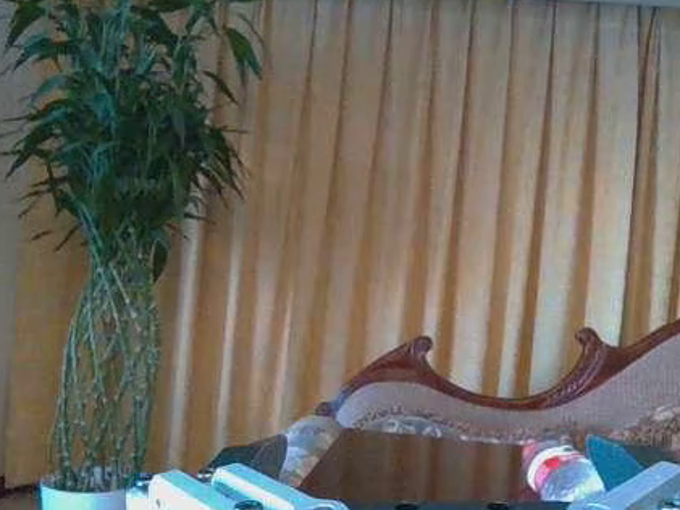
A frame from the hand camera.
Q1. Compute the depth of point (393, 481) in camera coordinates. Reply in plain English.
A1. Approximately 0.74 m.

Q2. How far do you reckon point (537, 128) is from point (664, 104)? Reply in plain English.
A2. They're about 0.56 m apart.

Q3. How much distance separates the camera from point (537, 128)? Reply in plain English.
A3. 2.67 m, roughly.

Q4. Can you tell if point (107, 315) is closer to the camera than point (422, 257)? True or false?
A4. true

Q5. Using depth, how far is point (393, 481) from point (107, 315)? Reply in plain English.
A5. I get 1.69 m.

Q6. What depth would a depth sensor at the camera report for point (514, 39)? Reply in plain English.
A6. Its depth is about 2.72 m.

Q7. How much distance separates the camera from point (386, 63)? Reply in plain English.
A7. It's roughly 2.79 m from the lens.

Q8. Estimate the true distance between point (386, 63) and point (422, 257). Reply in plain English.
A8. It's about 0.85 m.

